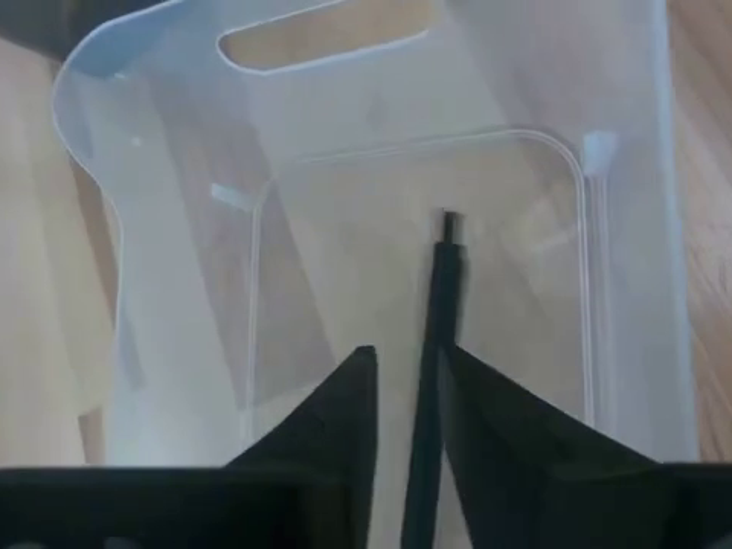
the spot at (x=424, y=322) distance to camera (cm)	16.6
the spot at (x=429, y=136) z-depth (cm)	17.4
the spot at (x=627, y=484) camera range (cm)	4.2
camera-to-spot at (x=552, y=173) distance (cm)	15.6
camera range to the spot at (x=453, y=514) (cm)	15.3
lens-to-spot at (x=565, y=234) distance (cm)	15.2
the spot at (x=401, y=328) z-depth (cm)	16.8
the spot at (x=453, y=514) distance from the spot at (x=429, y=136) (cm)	12.5
